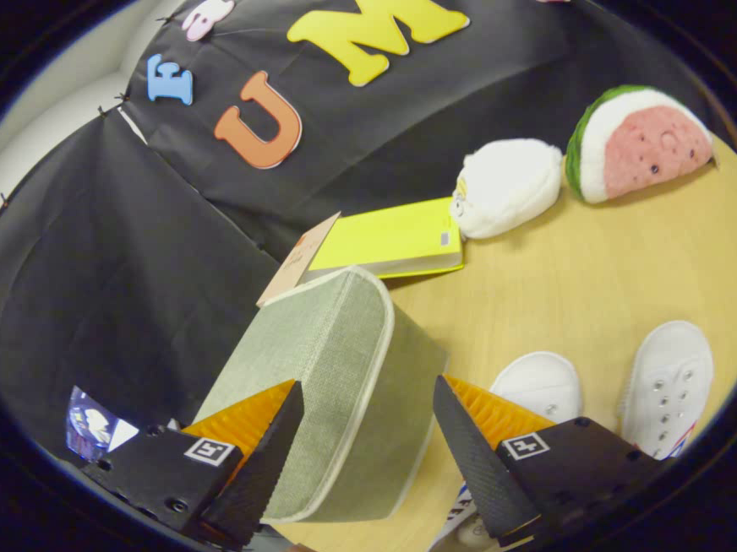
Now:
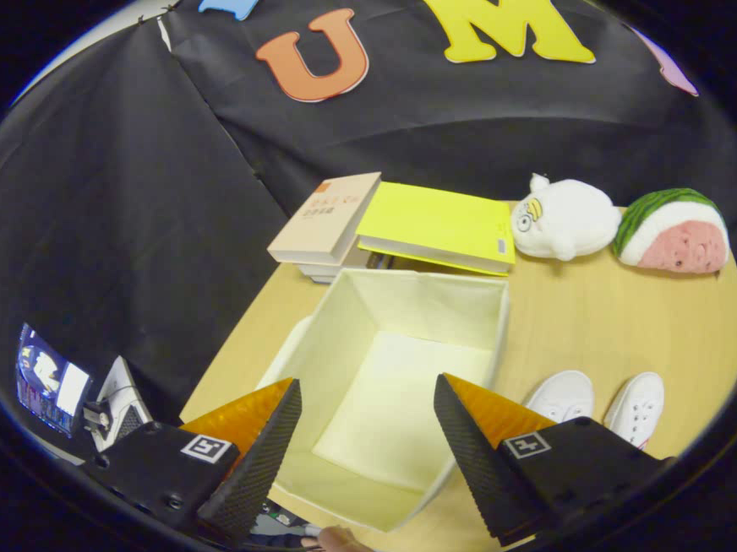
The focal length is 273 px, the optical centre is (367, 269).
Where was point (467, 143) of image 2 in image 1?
[411, 156]
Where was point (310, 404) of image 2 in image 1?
hidden
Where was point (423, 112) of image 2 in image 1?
[360, 144]
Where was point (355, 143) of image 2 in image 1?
[321, 193]
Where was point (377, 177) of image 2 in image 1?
[337, 216]
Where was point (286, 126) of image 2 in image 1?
[262, 195]
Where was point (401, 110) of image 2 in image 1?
[342, 150]
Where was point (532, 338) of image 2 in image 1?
[502, 326]
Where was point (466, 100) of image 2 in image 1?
[388, 117]
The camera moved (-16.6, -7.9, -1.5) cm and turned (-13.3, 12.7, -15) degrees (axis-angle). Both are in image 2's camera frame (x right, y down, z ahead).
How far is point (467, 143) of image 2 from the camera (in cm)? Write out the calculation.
In image 1: (411, 156)
Lens distortion: too large to triangulate
Estimated depth ≈ 56.2 cm
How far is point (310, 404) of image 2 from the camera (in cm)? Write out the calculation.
In image 1: hidden, so can't triangulate
Estimated depth ≈ 29.1 cm
